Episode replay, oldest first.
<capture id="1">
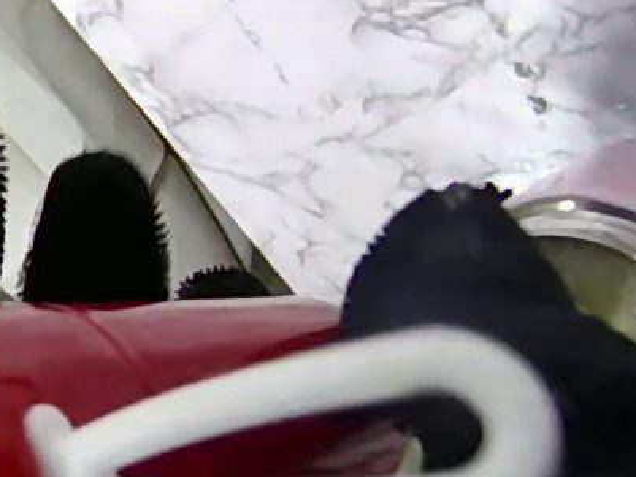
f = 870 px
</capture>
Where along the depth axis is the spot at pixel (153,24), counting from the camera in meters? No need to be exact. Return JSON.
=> {"answer_m": 0.53}
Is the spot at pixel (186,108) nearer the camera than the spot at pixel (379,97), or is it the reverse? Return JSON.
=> {"answer": "spot at pixel (379,97)"}
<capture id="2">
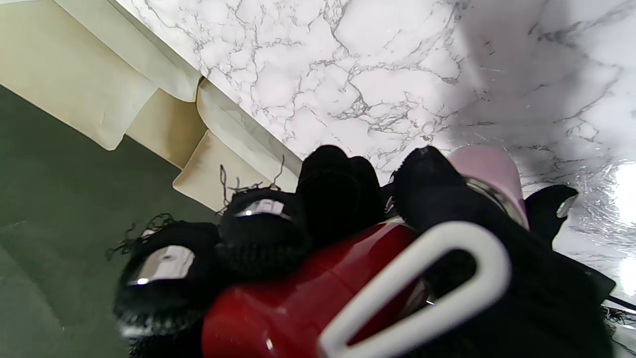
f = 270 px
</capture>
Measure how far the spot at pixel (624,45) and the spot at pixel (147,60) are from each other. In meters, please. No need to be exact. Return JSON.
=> {"answer_m": 0.61}
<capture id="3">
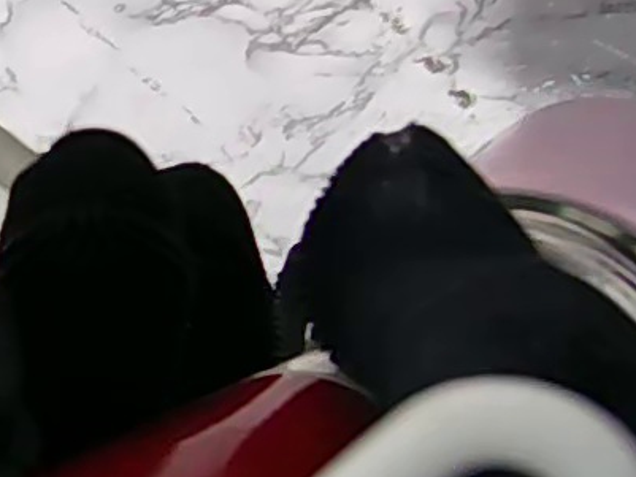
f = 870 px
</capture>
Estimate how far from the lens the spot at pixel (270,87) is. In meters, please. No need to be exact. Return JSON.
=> {"answer_m": 0.43}
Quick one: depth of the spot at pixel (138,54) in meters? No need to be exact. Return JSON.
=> {"answer_m": 0.43}
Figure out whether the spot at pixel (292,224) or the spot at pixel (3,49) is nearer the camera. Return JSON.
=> {"answer": "spot at pixel (3,49)"}
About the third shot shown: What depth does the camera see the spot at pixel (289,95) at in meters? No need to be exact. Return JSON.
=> {"answer_m": 0.44}
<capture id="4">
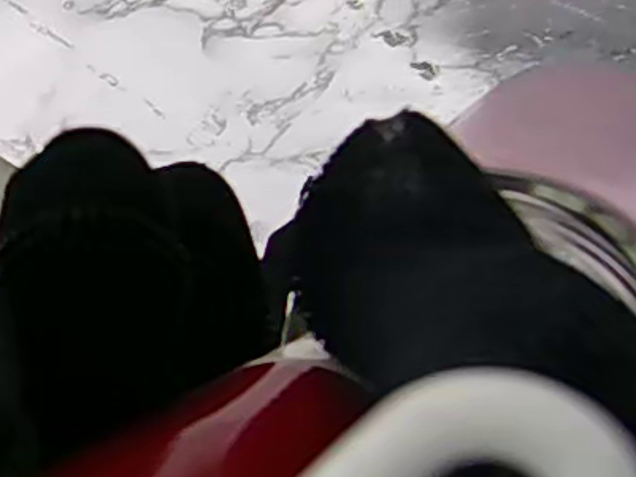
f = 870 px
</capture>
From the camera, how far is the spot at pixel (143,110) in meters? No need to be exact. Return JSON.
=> {"answer_m": 0.46}
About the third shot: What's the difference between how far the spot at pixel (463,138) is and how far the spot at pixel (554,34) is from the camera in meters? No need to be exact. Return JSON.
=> {"answer_m": 0.08}
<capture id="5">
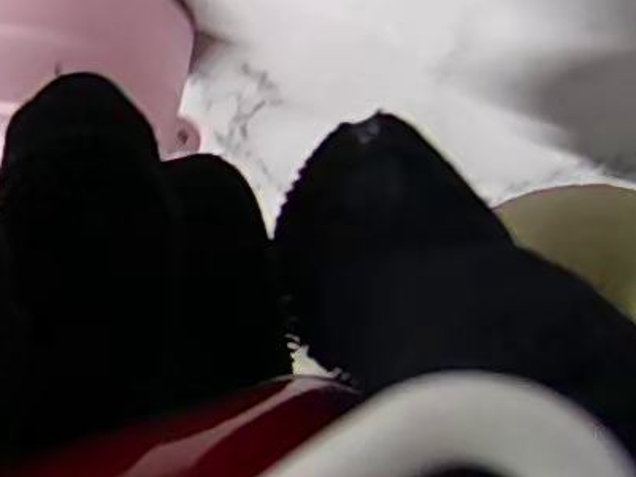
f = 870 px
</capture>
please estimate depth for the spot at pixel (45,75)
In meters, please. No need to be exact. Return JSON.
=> {"answer_m": 0.17}
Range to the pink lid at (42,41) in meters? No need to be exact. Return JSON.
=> {"answer_m": 0.17}
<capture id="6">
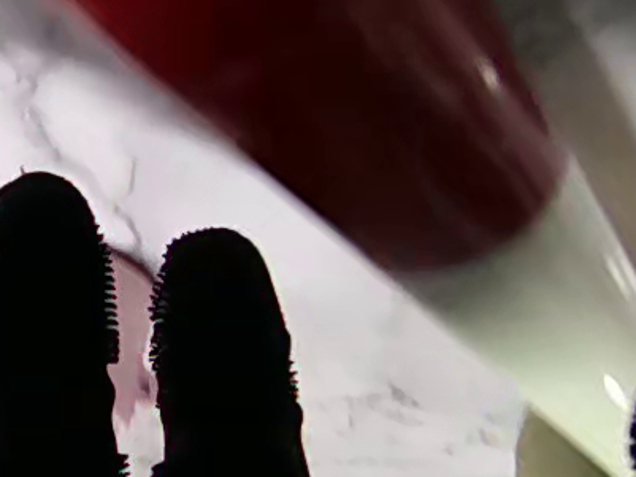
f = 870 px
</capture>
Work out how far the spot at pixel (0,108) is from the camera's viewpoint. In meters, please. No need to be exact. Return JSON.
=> {"answer_m": 0.15}
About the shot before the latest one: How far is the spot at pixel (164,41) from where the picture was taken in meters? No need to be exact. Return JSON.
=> {"answer_m": 0.19}
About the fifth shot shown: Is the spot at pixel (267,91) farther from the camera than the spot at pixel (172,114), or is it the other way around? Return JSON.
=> {"answer": "spot at pixel (267,91)"}
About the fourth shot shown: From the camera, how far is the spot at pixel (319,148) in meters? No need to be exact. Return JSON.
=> {"answer_m": 0.47}
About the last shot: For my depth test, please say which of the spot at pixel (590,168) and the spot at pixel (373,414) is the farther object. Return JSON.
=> {"answer": "spot at pixel (373,414)"}
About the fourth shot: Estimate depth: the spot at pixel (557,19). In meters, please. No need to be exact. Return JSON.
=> {"answer_m": 0.36}
